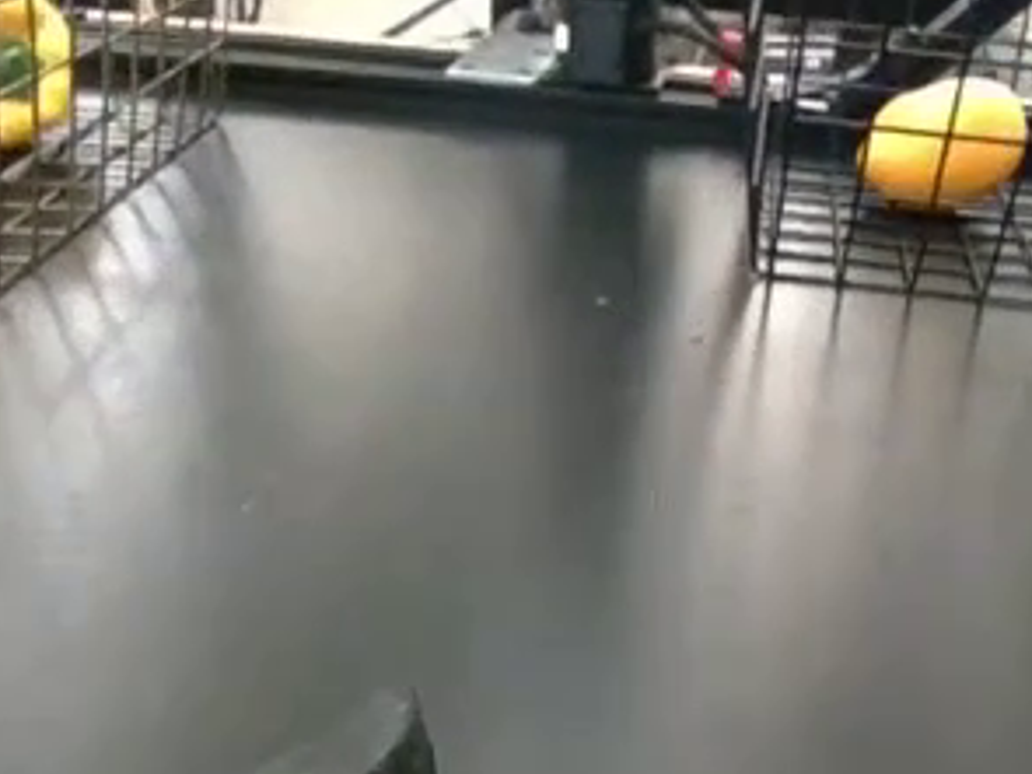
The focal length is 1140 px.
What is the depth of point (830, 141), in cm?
59.2
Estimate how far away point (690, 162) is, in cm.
56.6
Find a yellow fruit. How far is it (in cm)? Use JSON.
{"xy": [946, 145], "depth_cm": 48.1}
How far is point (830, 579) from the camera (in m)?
0.29
